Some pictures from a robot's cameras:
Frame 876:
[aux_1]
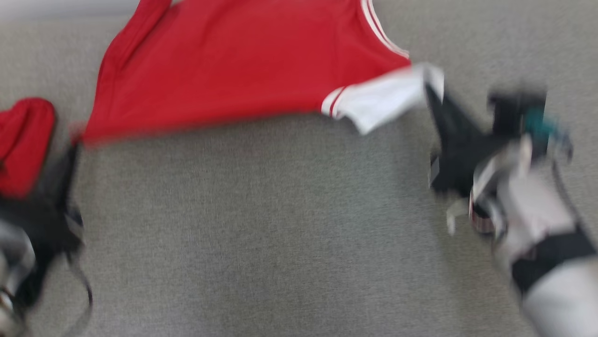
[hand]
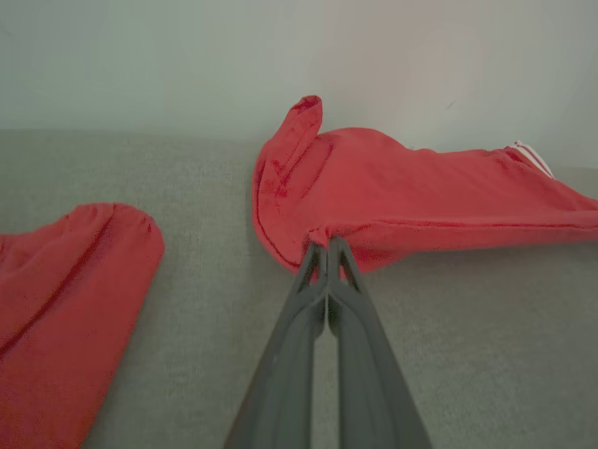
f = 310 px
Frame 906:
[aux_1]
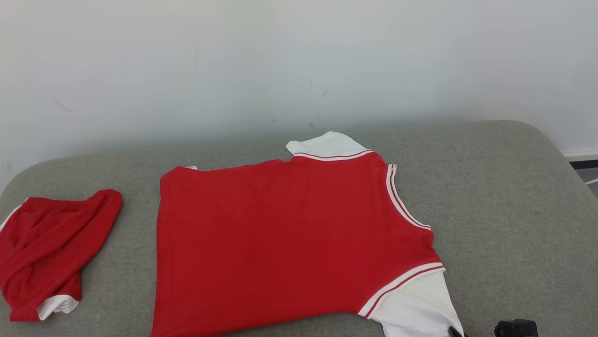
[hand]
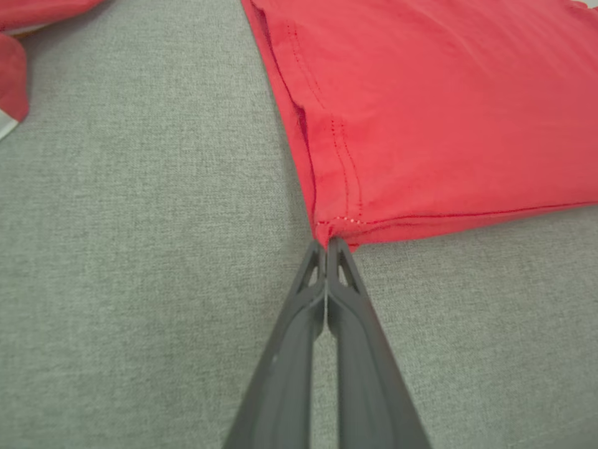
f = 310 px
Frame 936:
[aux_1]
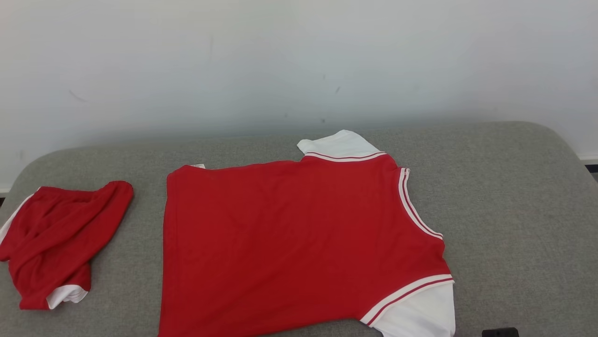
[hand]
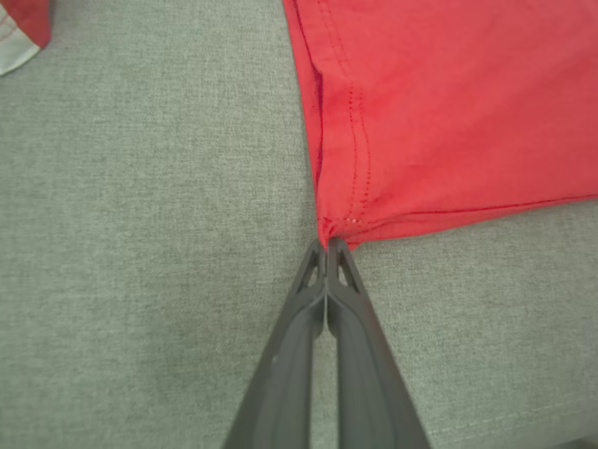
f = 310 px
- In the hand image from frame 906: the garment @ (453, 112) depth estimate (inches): 6.7
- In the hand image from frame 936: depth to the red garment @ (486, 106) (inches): 5.5
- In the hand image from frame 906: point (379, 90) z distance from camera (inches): 6.6
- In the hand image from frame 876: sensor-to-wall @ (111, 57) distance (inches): 13.3
